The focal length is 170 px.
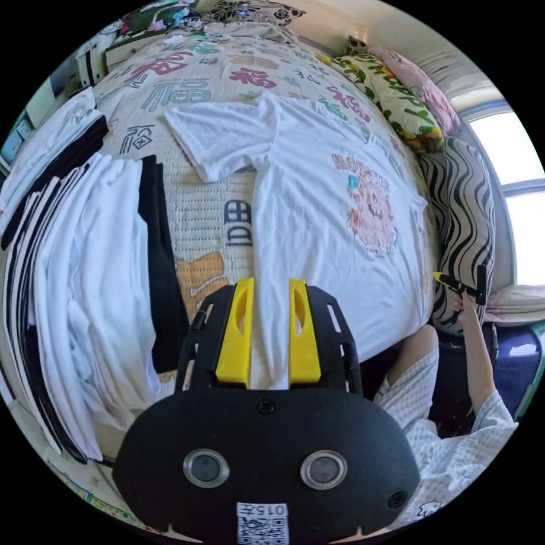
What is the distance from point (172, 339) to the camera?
0.142m

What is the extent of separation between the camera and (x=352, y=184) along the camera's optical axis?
0.284m

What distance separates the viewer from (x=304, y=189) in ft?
0.789

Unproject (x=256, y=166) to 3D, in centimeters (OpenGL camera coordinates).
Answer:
(-2.4, 15.5, -21.3)

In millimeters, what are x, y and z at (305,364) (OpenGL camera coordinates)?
(14, -39, -64)

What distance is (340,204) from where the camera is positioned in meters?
0.266

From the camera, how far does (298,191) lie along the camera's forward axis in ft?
0.774

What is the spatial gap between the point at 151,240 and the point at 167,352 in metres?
0.116

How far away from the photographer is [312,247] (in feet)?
0.784

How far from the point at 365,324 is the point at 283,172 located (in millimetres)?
302

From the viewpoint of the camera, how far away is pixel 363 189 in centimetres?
29.5

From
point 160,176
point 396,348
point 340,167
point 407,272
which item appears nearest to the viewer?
point 160,176

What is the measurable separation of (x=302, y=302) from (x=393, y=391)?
453 mm

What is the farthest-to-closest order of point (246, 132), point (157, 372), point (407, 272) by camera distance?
point (407, 272), point (246, 132), point (157, 372)

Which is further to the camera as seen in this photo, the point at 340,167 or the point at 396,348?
the point at 396,348

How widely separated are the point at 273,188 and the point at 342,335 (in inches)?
8.36

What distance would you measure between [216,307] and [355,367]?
0.258ft

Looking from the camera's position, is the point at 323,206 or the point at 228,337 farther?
the point at 323,206

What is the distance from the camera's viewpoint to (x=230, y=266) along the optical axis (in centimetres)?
19.7

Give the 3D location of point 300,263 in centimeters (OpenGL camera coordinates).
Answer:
(3.9, 1.3, -23.0)

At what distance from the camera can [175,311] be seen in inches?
5.91

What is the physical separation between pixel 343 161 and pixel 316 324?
350 millimetres

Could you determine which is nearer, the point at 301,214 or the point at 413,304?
the point at 301,214
